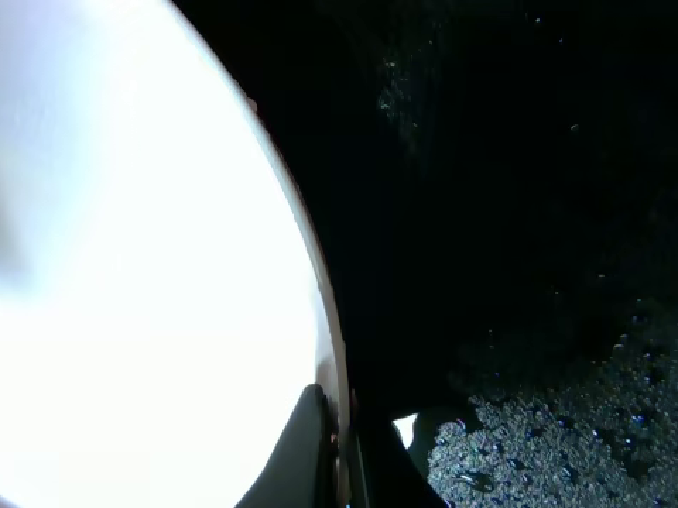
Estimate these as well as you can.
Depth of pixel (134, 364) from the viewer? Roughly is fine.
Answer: 12 cm
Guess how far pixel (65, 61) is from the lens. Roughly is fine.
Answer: 10 cm
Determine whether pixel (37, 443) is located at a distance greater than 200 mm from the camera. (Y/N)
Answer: N
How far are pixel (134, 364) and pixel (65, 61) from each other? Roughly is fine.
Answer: 7 cm
